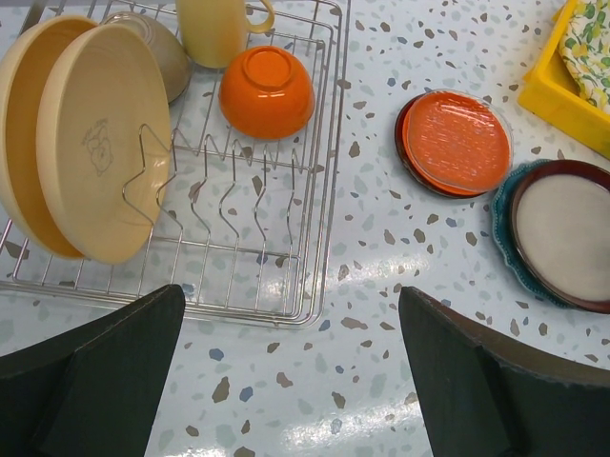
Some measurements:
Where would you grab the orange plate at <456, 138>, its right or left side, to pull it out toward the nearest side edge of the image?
right
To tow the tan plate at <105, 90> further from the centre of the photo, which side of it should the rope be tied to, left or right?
left
